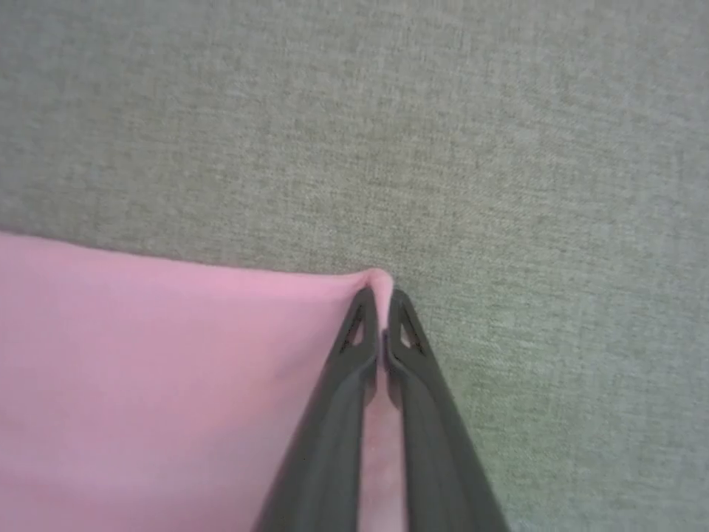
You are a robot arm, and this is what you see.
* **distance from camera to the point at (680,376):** 10 cm
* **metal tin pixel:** Can't see any metal tin
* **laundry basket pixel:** Laundry basket not visible
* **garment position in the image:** (117,384)
